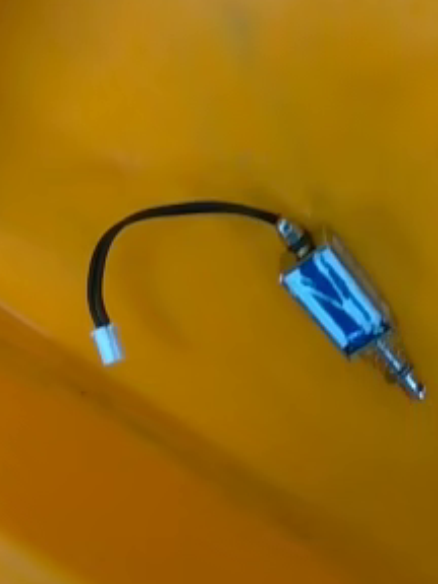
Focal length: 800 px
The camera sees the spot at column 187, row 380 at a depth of 224 mm.
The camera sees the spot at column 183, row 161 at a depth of 200 mm.
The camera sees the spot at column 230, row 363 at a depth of 220 mm.
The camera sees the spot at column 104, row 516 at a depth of 190 mm.
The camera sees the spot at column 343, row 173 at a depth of 197 mm.
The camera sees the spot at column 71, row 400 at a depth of 215 mm.
